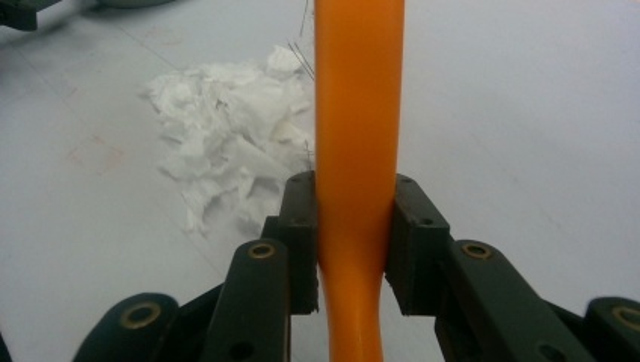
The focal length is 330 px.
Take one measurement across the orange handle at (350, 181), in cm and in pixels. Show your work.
Physical span ~ 2.0 cm
Opposite edges: (317, 181), (394, 181)
Apparent span = 394 - 317 = 77 px
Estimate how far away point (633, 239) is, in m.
0.176
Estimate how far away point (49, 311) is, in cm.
19.1
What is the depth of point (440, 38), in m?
0.285
